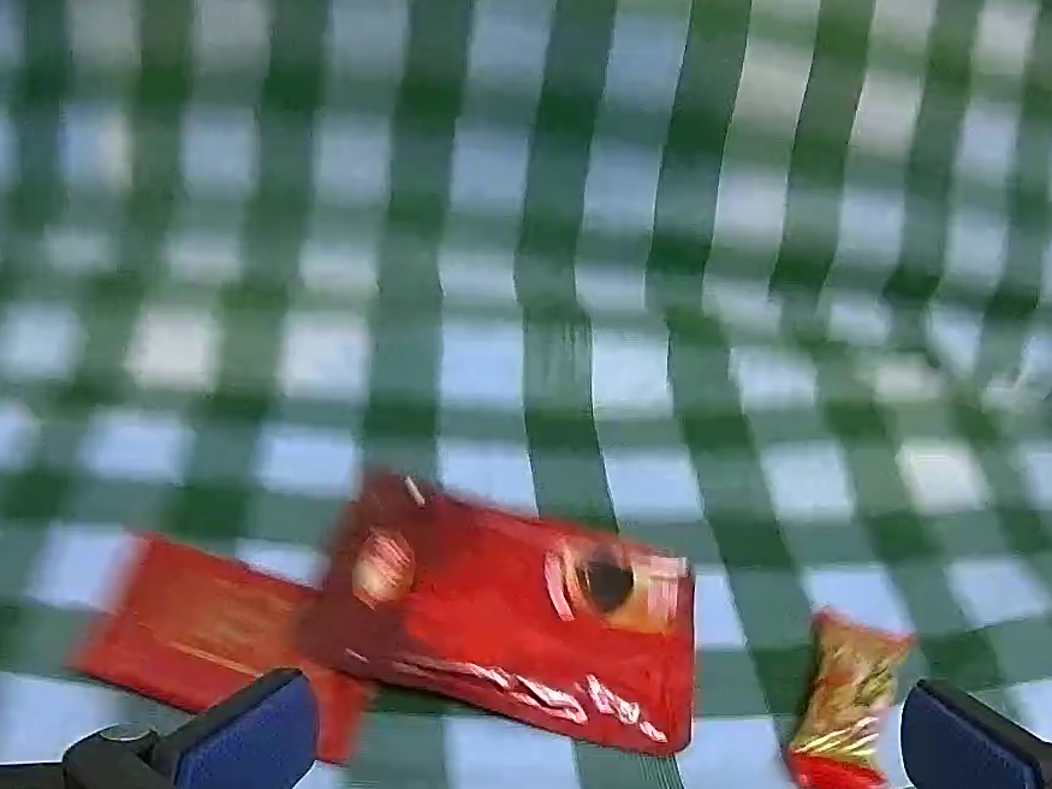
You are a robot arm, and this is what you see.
Please estimate the real-world length of the dark red pouch near (562, 627), taking its longest visible dimension. [inches] Reply in plain English.
4.1 in, roughly.
